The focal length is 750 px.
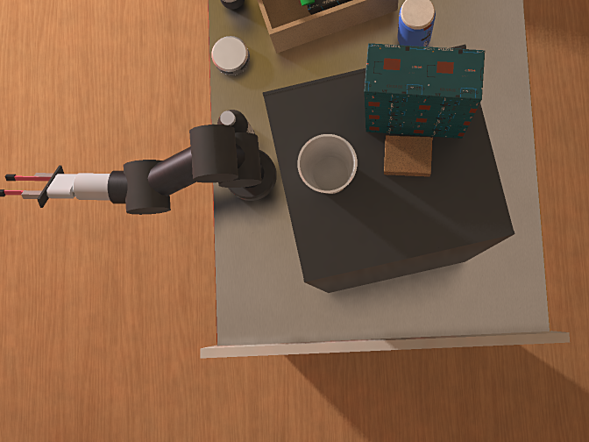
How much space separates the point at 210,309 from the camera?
104.17 inches

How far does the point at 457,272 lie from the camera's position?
5.445 ft

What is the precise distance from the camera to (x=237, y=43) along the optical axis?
174.0 cm

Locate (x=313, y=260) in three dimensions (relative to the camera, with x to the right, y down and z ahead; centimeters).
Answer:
(2.8, 5.7, 110.0)

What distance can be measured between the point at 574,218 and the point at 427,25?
49.09 inches

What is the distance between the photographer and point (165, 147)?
2734 millimetres

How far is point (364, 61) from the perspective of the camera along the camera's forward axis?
68.51 inches

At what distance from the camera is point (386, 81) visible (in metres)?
0.910

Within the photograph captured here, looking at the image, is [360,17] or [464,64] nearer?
[464,64]

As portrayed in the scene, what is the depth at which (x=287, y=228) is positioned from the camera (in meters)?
1.711

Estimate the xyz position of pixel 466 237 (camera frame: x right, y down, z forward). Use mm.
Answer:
(249, 23, 1080)

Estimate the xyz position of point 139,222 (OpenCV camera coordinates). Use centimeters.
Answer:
(-55.1, 0.5, 271.1)

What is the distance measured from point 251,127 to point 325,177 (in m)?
0.647

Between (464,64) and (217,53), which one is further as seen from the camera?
(217,53)

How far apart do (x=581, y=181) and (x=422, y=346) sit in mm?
1326

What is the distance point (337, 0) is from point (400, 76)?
83.8cm

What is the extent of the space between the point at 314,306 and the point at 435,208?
2.131 ft

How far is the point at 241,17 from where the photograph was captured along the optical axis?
1.784m

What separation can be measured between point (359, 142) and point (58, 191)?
28.52 inches

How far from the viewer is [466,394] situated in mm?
2520
